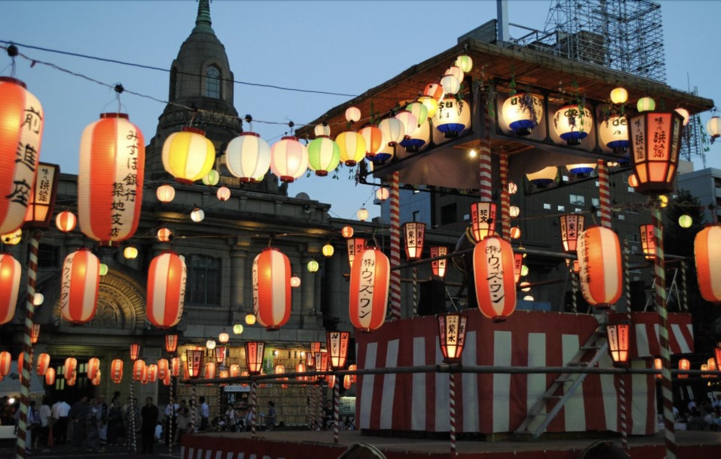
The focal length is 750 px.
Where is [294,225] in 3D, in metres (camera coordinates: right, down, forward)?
(-3.52, -0.23, 39.88)

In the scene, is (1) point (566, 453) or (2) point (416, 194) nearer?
(1) point (566, 453)

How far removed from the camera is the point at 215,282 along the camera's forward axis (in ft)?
128

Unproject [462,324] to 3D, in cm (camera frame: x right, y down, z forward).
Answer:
(147, 137, 1087)

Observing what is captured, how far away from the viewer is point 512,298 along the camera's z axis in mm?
12820

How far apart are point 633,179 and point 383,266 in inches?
210

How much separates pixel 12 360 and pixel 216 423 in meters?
9.06

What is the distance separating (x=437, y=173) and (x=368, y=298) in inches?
219

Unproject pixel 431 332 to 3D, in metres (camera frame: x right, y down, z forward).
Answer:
(1.33, 1.94, 14.11)

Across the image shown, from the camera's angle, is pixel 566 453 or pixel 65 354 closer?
pixel 566 453

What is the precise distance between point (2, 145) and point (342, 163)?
9663 millimetres

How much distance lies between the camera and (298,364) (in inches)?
1547

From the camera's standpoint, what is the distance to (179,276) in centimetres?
1588

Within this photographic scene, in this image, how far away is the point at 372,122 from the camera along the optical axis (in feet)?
54.7

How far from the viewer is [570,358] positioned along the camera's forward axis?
13.9 metres

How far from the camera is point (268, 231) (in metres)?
39.4

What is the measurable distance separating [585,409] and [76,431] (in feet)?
68.6

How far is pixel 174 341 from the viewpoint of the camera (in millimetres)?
22203

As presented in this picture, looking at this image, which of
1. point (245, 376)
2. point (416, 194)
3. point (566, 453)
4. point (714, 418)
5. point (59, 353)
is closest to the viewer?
point (566, 453)

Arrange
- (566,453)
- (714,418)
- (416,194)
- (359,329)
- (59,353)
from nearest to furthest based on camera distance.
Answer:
(566,453) → (359,329) → (714,418) → (59,353) → (416,194)

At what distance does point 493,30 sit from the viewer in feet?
69.4

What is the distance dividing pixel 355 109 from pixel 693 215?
1169 inches
